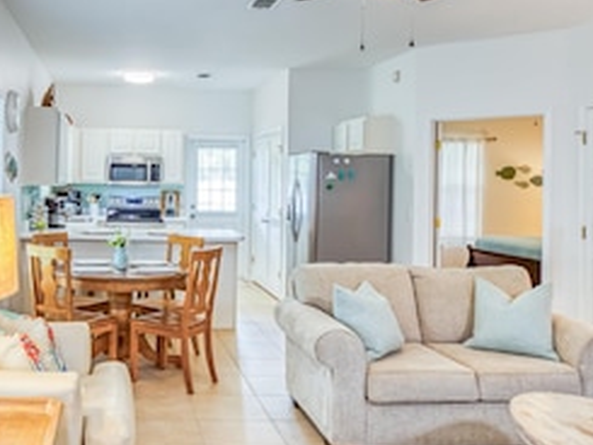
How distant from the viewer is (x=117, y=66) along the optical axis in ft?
24.2

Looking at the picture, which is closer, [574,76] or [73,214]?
[574,76]

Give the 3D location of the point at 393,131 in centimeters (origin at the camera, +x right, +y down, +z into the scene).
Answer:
(91, -95, 744)

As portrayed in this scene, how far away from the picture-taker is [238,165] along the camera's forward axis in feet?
31.8

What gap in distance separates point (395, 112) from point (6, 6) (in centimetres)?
424

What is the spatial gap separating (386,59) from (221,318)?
10.6 feet

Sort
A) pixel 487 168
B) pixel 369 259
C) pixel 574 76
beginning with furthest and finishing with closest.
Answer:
pixel 487 168 > pixel 369 259 > pixel 574 76

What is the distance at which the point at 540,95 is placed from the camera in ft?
21.1

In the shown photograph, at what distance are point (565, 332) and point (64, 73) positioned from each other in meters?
5.92

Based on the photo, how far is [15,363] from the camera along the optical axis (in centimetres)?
261

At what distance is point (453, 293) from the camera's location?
4.53m

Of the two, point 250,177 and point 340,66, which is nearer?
point 340,66

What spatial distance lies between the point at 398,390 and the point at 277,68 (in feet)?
15.6

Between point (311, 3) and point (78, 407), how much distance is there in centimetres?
338

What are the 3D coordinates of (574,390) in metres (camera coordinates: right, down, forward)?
(1.32, 0.81, 4.13)

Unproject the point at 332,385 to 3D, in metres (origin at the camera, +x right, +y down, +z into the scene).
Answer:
(0.14, 0.81, 3.81)

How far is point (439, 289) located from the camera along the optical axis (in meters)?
4.53

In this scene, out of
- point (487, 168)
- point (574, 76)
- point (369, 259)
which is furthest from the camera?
point (487, 168)

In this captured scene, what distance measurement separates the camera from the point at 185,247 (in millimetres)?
5103

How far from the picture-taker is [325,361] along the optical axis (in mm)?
3774

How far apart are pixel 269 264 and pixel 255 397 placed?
4.15 meters

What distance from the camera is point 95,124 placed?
29.5ft

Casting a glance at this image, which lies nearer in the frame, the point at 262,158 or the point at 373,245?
the point at 373,245
